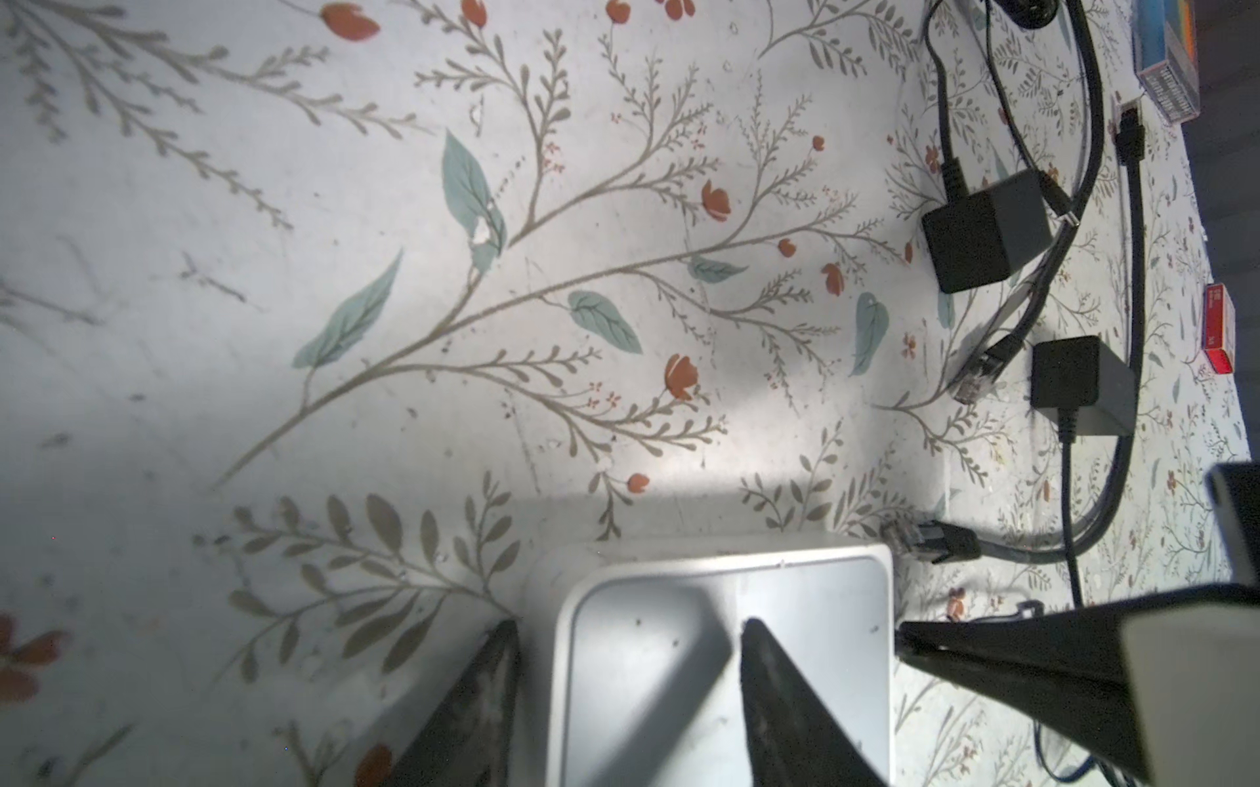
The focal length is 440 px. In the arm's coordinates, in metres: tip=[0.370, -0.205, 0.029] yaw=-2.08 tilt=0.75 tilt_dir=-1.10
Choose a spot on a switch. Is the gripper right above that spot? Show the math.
Switch: at (724, 600)
Spot straight below the gripper: (626, 649)
Error right in the picture ≈ 0.021 m
Error up in the picture ≈ 0.008 m
Picture right, in the arm's axes = (cos(yaw), sin(yaw)) = (cos(-2.08), sin(-2.08)) = (-0.487, -0.873)
Picture up, in the arm's axes = (-sin(yaw), cos(yaw)) = (0.873, -0.487)
Move = error right · picture right + error up · picture up = 0.021 · (-0.487, -0.873) + 0.008 · (0.873, -0.487) = (-0.003, -0.022) m
New position = tip + move = (0.370, -0.205) + (-0.003, -0.022) = (0.367, -0.227) m
Distance to move = √((-0.003)² + (-0.022)²) = 0.022 m
Lined up (within 0.02 m)? 0.022 ≥ 0.02, so no
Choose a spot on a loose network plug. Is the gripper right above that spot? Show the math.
Loose network plug: at (913, 538)
Spot straight below the gripper: (626, 649)
Error right in the picture ≈ 0.133 m
Error up in the picture ≈ 0.008 m
Picture right, in the arm's axes = (cos(yaw), sin(yaw)) = (cos(-2.08), sin(-2.08)) = (-0.487, -0.873)
Picture up, in the arm's axes = (-sin(yaw), cos(yaw)) = (0.873, -0.487)
Move = error right · picture right + error up · picture up = 0.133 · (-0.487, -0.873) + 0.008 · (0.873, -0.487) = (-0.058, -0.120) m
New position = tip + move = (0.370, -0.205) + (-0.058, -0.120) = (0.312, -0.325) m
Distance to move = √((-0.058)² + (-0.120)²) = 0.133 m
Lined up (within 0.02 m)? 0.133 ≥ 0.02, so no
